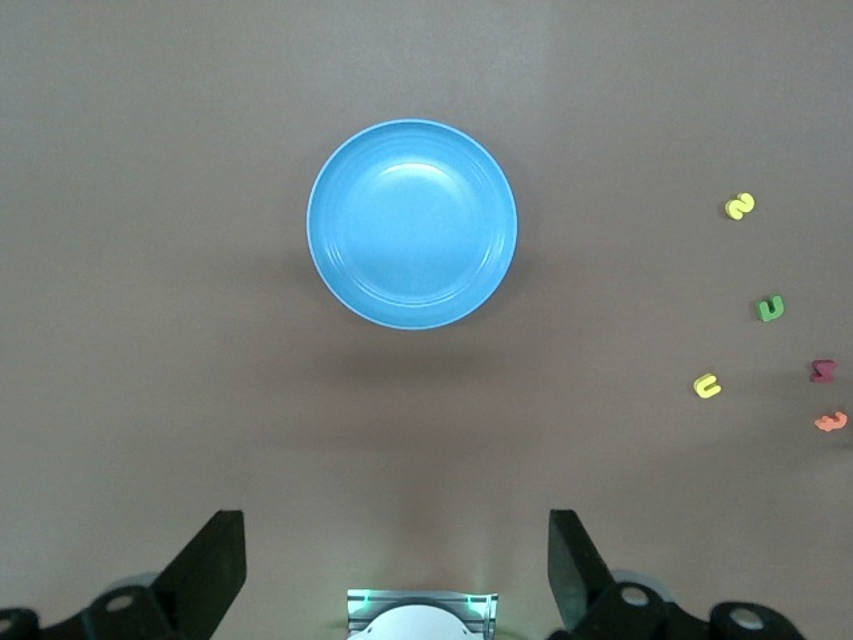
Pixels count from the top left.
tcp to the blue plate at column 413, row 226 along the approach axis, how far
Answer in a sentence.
Looking down the gripper's axis, the fingertips are behind the blue plate by 351 mm.
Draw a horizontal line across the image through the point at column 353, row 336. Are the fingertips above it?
No.
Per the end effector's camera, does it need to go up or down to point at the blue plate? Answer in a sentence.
For pointing at the blue plate, the required shift in the wrist image is up.
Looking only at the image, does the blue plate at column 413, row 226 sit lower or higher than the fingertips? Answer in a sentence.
In the image, the blue plate at column 413, row 226 appears higher than the fingertips.
